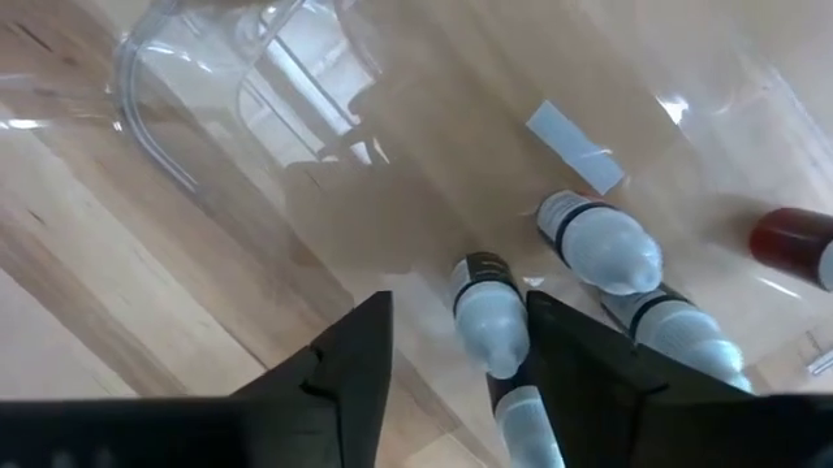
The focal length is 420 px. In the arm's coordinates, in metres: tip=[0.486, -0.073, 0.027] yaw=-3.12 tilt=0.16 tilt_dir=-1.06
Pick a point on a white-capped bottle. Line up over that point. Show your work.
White-capped bottle: pixel (491, 323)
Where the gripper would land: (463, 306)
Gap right in the picture ~ 0.006 m
Gap up in the picture ~ 0.001 m
Picture right, in the arm's axes = (cos(yaw), sin(yaw)) = (cos(-3.12), sin(-3.12)) = (-1.000, -0.022)
Picture up, in the arm's axes = (-sin(yaw), cos(yaw)) = (0.022, -1.000)
Move = gap right * picture right + gap up * picture up = 0.006 * (-1.000, -0.022) + 0.001 * (0.022, -1.000) = (-0.006, -0.001) m
Target = tip + move = (0.486, -0.073) + (-0.006, -0.001) = (0.480, -0.074) m
Distance to move = sqrt((-0.006)**2 + (-0.001)**2) = 0.006 m
Lined up before moving (within 0.02 m)? 0.006 < 0.02, so yes
